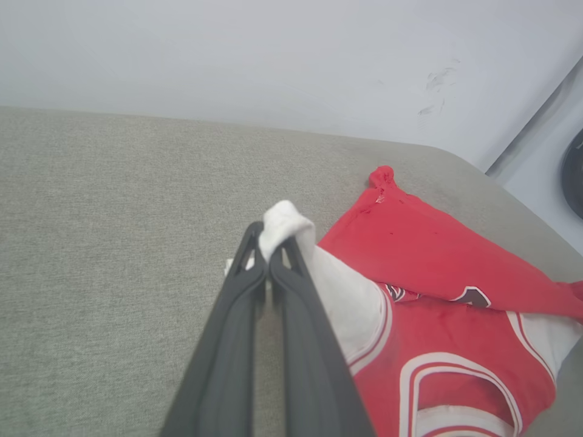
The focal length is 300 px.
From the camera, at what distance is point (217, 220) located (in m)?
0.294

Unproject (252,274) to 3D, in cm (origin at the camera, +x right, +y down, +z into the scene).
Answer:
(-1.0, 1.4, 7.8)

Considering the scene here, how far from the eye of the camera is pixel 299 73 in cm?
65.8

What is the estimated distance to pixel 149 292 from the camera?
0.224 m

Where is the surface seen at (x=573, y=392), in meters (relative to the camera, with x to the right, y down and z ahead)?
(0.290, 0.179, 0.303)

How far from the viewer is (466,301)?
0.301 m

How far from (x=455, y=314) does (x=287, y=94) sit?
0.570 m

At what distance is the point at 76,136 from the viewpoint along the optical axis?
33.8 cm

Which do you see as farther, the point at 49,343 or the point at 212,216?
the point at 212,216

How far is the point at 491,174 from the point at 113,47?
1.280m

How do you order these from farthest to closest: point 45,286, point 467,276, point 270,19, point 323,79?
1. point 323,79
2. point 270,19
3. point 467,276
4. point 45,286

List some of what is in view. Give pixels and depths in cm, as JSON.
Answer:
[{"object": "white sleeve", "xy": [286, 221], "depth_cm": 9.0}]

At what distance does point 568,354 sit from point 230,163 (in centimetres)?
44.8

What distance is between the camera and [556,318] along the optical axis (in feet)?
1.119

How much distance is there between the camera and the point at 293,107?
0.710 m

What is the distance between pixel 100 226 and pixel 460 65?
0.927 m

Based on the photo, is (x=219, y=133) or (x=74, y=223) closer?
(x=74, y=223)

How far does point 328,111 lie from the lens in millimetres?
755
